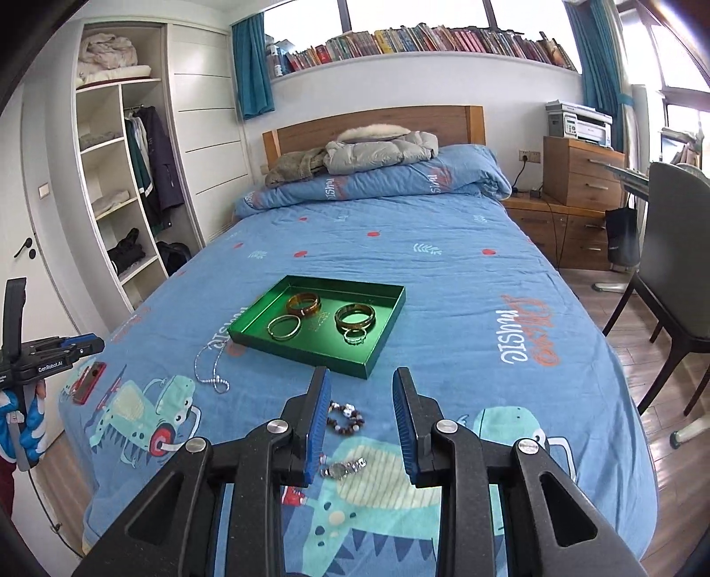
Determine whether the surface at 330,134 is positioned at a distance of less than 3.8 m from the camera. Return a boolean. True
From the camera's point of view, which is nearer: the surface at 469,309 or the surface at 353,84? surface at 469,309
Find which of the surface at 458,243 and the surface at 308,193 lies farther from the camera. surface at 308,193
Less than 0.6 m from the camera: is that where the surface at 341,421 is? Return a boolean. True
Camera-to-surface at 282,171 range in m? 1.39
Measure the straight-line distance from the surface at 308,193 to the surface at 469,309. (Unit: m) 1.19
